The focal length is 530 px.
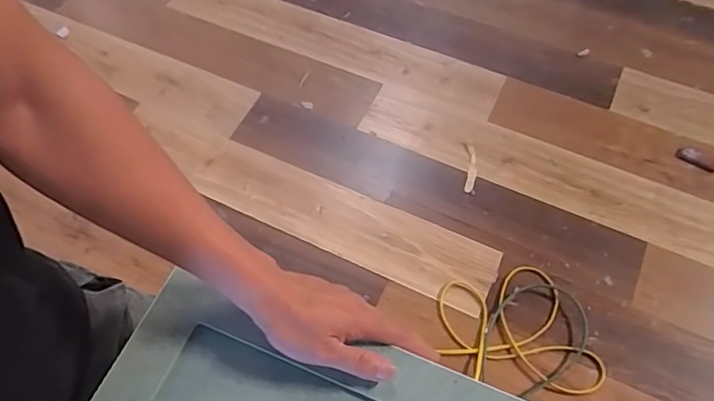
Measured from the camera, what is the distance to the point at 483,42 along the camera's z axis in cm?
181.6

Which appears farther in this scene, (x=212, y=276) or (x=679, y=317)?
(x=679, y=317)

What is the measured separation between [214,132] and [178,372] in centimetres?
127.2

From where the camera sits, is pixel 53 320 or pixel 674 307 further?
pixel 674 307

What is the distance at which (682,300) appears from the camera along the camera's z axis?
1.38 m

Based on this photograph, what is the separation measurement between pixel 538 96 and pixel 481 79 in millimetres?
187

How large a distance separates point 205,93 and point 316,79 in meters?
0.37

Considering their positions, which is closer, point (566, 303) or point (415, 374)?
point (415, 374)

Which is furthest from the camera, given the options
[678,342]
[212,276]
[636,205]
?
[636,205]

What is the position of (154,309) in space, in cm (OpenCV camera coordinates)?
(-19.3, 10.4, 50.8)

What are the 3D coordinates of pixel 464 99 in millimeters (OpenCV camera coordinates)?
(345, -324, 1700)

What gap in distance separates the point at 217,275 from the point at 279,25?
161.9 cm

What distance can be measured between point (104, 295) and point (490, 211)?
114.2 centimetres

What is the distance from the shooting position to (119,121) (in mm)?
376

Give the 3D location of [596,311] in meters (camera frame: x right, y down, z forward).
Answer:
(0.613, 0.283, 1.361)

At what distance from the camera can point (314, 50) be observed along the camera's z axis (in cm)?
185.3

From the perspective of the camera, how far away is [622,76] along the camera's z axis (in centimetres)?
171.5

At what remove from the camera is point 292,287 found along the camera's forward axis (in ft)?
1.53

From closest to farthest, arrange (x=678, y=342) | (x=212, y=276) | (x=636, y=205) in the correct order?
(x=212, y=276)
(x=678, y=342)
(x=636, y=205)

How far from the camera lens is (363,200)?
5.104 ft

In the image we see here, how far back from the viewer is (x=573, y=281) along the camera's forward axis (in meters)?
1.41

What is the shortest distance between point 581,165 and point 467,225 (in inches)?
15.62

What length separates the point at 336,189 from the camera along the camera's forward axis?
1.58m
